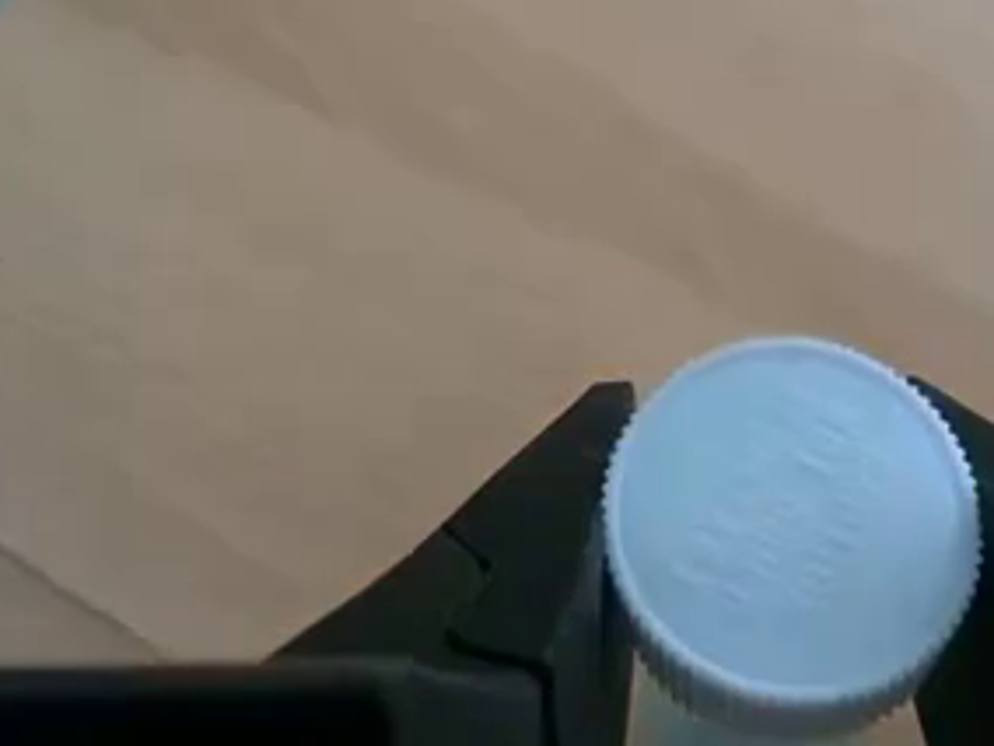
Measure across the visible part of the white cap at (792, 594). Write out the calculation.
Physical size ≈ 2.8 cm
Edges: (792, 341), (792, 733)
Size in pixels = 733 - 341 = 392 px
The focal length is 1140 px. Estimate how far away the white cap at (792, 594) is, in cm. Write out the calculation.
Depth = focal length × physical size / size in pixels = 1140 × 2.8 / 392 = 8.1 cm
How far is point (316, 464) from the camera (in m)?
0.149
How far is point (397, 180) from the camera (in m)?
0.177
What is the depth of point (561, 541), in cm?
7.2
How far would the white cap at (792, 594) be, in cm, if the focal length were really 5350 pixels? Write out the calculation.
Depth = focal length × physical size / size in pixels = 5350 × 2.8 / 392 = 38.2 cm
